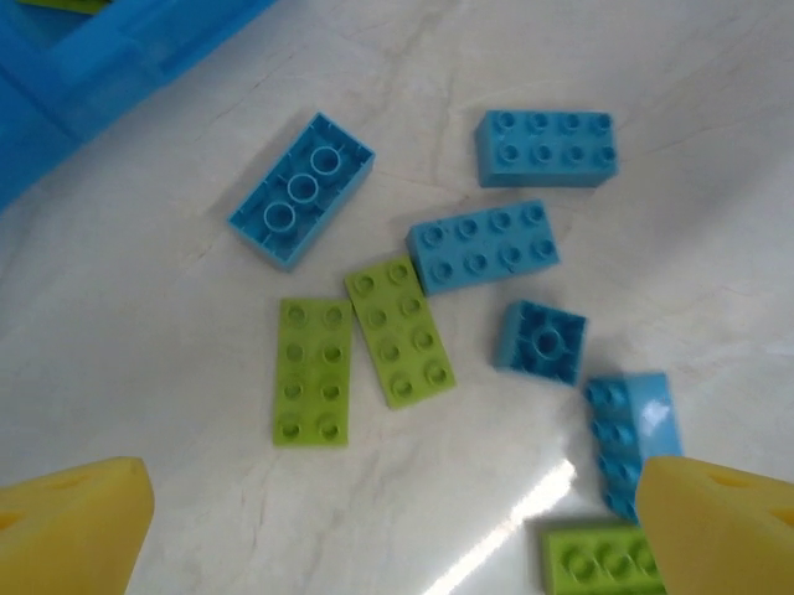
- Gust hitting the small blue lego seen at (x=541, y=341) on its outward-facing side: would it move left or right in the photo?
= left
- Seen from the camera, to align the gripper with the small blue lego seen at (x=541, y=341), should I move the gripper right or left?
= right
